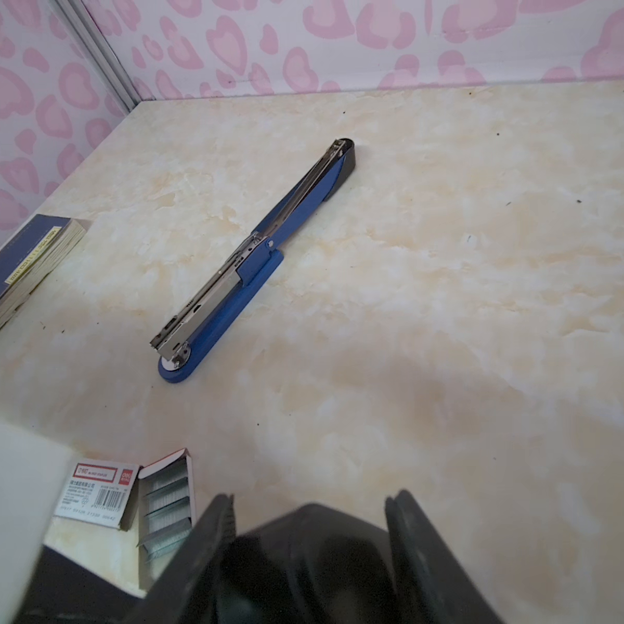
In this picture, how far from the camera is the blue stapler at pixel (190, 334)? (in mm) 305
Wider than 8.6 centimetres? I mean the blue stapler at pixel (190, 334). No.
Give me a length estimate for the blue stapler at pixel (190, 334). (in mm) 282
